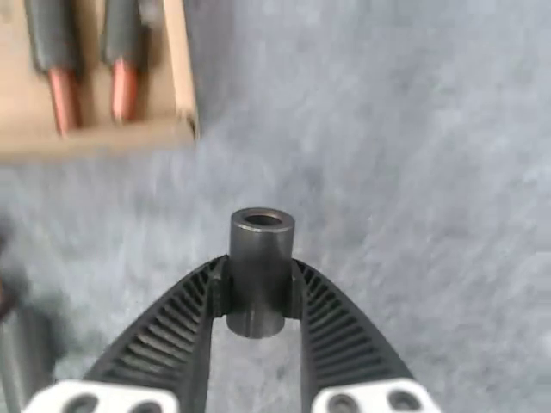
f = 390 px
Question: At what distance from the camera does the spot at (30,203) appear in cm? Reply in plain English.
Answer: Depth: 16.3 cm.

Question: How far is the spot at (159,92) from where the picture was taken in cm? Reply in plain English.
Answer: Depth: 16.6 cm.

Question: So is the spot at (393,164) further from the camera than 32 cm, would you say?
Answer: no

